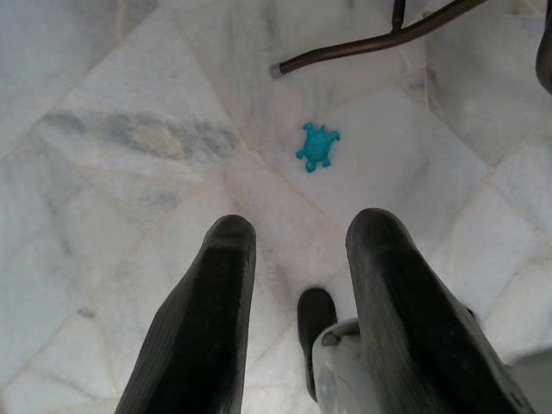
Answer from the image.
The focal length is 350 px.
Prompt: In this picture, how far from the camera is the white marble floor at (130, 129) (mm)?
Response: Maybe 671 millimeters.

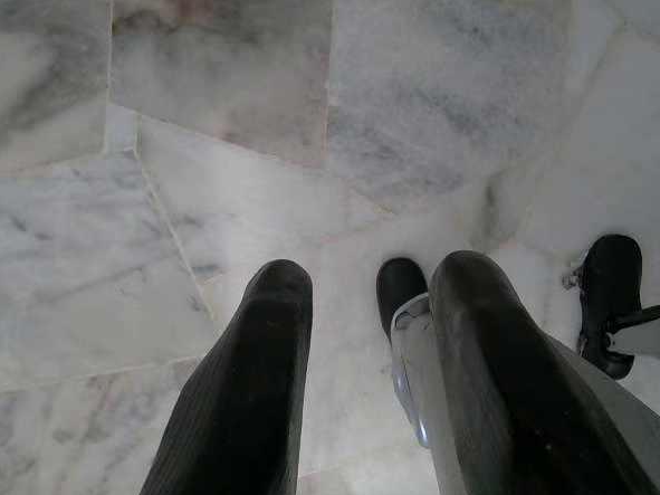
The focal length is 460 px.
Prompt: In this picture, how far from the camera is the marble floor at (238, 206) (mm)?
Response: Maybe 639 millimeters.

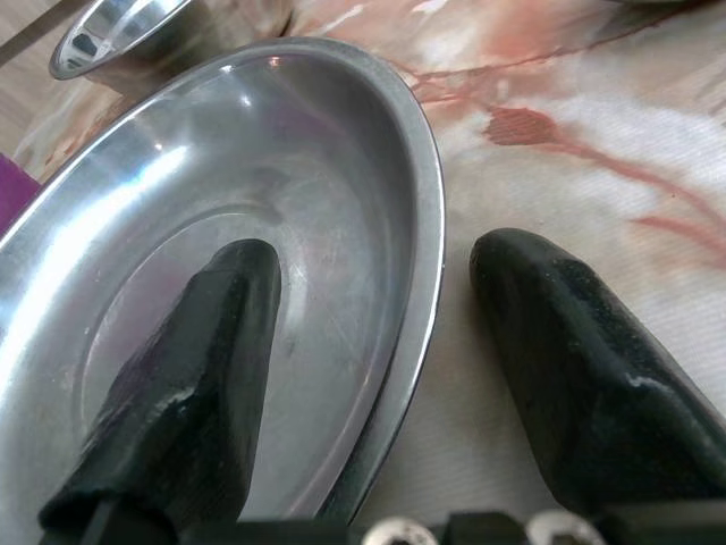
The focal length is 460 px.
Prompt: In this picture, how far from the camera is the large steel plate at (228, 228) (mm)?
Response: Maybe 163 millimeters.

